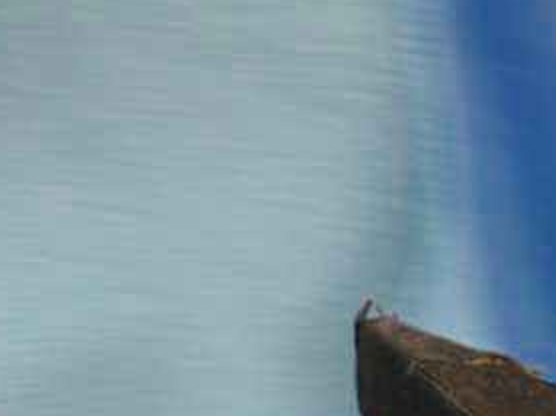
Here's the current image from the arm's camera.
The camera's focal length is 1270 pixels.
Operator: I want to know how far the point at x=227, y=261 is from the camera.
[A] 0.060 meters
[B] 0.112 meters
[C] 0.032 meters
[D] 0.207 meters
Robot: [D] 0.207 meters
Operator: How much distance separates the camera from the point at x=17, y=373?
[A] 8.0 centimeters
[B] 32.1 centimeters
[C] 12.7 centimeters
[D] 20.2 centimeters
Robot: [D] 20.2 centimeters
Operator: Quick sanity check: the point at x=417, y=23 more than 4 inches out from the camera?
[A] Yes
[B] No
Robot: [A] Yes
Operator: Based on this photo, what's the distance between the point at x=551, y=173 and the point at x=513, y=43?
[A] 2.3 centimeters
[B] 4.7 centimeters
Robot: [A] 2.3 centimeters
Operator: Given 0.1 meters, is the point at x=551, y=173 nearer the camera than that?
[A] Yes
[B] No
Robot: [B] No
